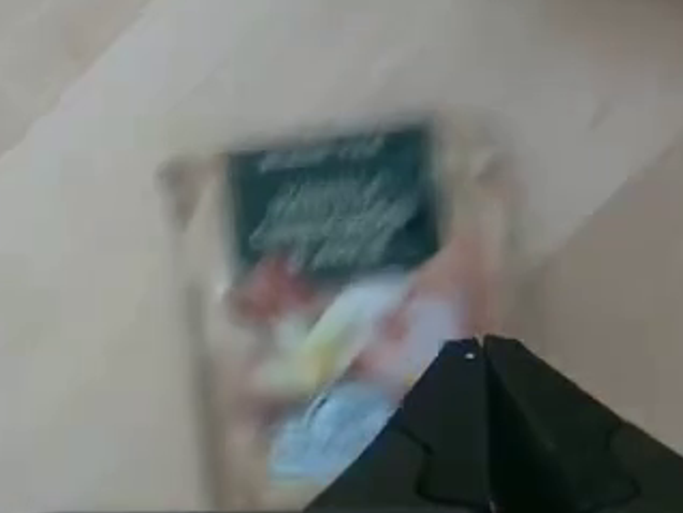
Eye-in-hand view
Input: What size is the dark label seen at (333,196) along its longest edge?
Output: roughly 4.0 centimetres
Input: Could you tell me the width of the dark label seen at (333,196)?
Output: roughly 2.7 centimetres
